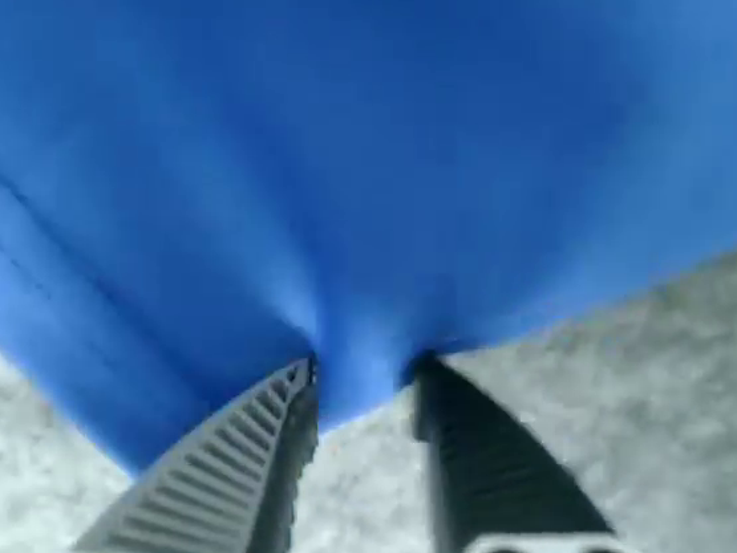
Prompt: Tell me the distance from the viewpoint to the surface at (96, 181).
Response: That's 12 centimeters.

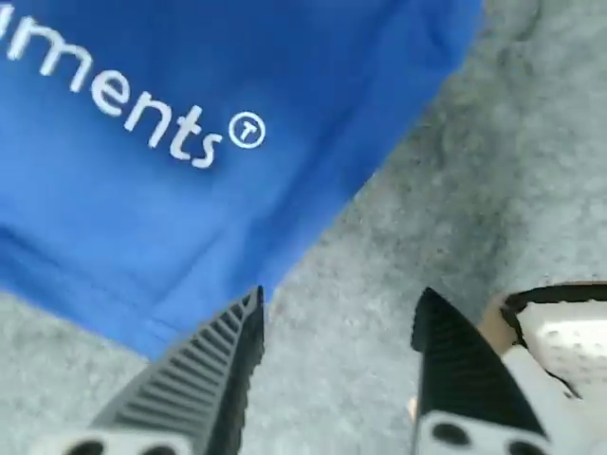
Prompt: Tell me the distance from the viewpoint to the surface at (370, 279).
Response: That's 19 centimeters.

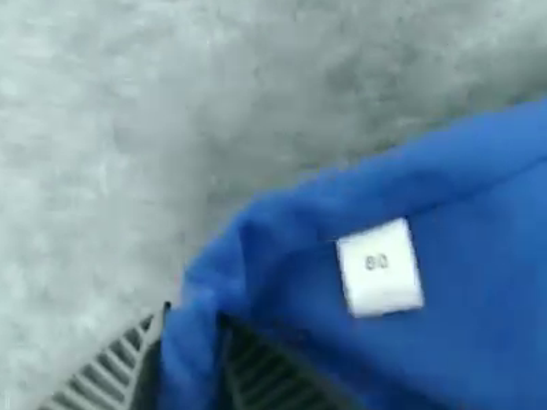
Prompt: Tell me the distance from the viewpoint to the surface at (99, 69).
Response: That's 17 centimeters.

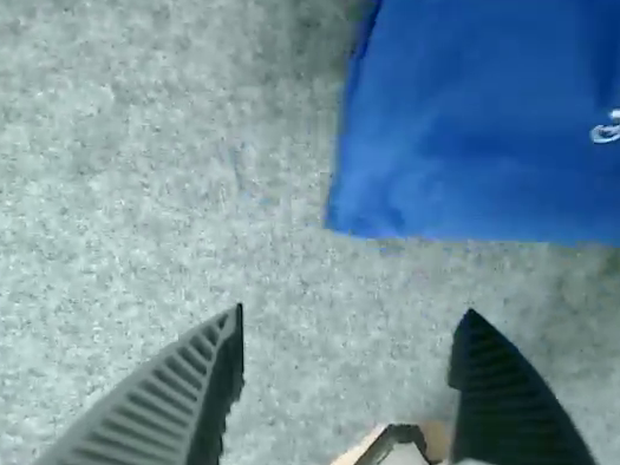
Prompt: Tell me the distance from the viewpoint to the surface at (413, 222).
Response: That's 20 centimeters.

